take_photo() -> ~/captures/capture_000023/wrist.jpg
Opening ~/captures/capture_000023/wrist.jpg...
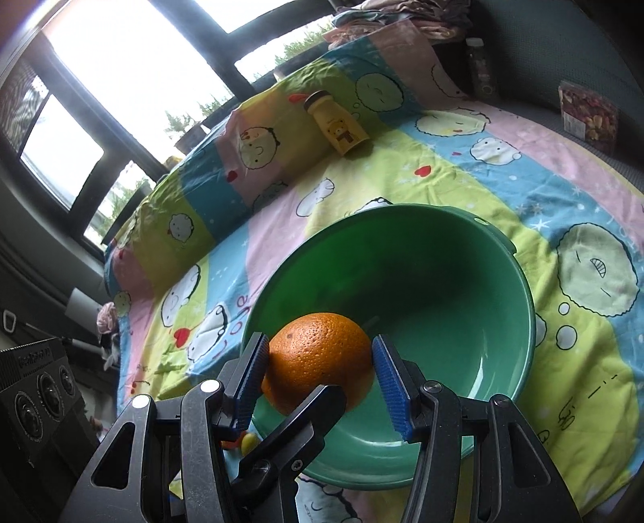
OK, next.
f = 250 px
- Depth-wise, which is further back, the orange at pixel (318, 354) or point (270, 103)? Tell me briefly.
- The more distant is point (270, 103).
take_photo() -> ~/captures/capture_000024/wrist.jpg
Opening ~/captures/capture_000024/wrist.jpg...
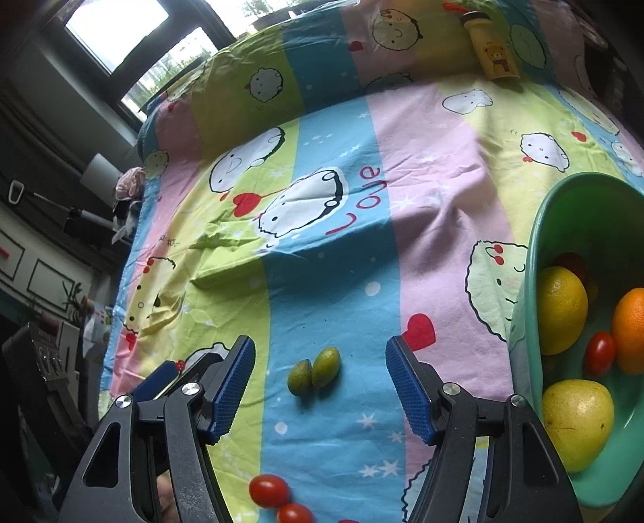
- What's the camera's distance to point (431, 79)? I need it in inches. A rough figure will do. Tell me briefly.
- The camera is 12 in from point (431, 79).
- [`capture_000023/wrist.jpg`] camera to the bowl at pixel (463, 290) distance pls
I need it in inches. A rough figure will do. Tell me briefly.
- Approximately 7 in.
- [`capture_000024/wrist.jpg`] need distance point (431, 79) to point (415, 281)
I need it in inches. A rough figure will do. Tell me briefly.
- About 15 in apart.
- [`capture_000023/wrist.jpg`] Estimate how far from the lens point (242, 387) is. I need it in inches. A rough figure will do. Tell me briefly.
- Looks like 3 in.
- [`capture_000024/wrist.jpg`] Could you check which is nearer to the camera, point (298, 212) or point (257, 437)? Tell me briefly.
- Point (257, 437) sits closer.
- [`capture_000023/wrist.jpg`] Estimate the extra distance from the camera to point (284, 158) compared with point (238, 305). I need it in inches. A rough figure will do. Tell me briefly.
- Just about 5 in.
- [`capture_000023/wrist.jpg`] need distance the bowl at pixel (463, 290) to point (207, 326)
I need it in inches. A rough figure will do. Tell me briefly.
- roughly 14 in
